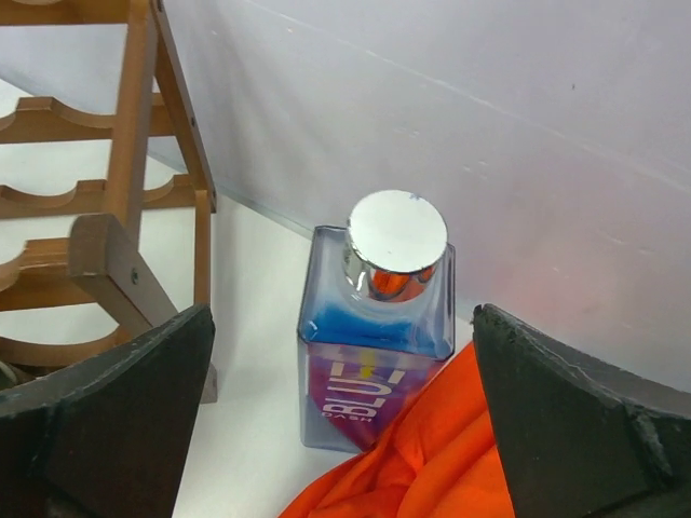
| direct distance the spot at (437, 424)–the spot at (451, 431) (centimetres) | 1.3 |
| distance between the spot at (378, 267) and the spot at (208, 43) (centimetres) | 31.0 |
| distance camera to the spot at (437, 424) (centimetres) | 41.3 |
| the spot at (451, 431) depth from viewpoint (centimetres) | 40.9 |
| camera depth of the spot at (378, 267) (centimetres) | 14.8 |
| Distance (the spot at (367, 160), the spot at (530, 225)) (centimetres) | 14.1 |
